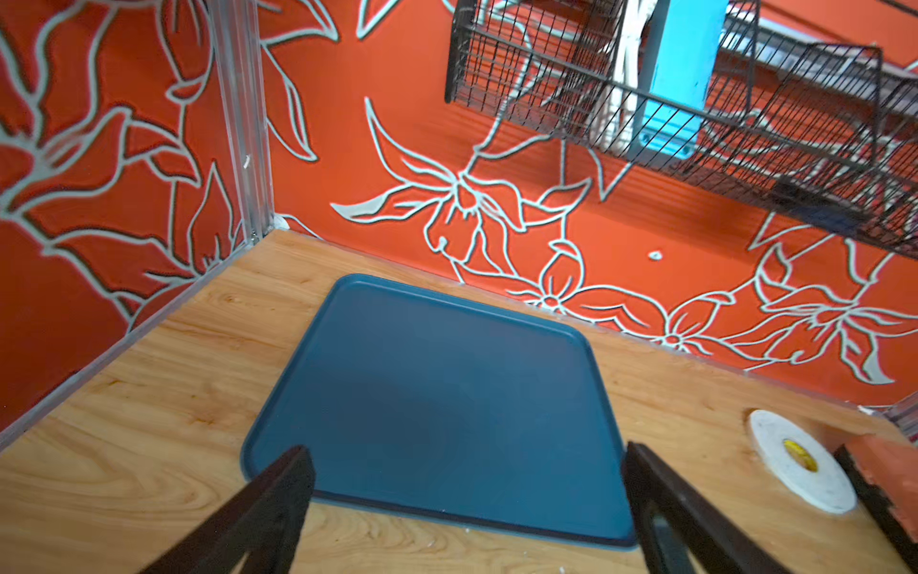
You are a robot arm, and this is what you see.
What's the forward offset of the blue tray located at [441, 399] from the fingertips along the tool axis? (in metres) That'd be 0.206 metres.
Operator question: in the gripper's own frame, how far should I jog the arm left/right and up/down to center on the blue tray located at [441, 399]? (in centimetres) It's 2.6 centimetres left and 19.3 centimetres down in the gripper's frame.
